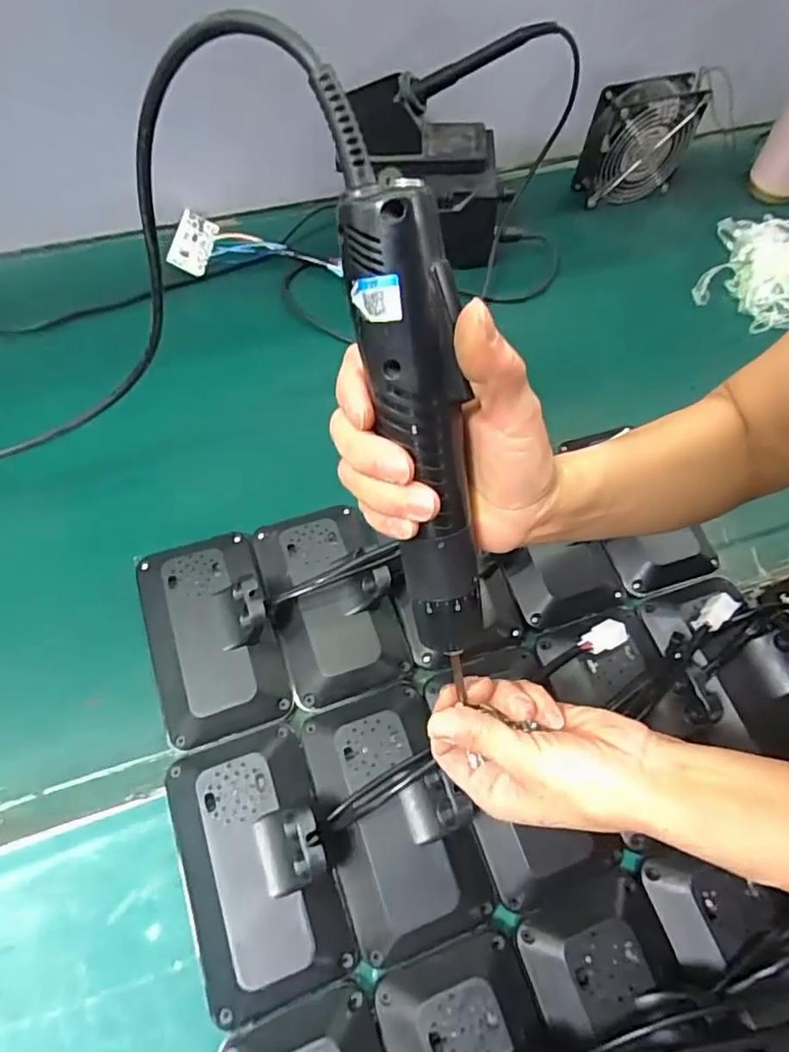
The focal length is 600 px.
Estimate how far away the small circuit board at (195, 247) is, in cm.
65.0
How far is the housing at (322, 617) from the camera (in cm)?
46.3
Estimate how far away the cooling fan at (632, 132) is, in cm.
68.8
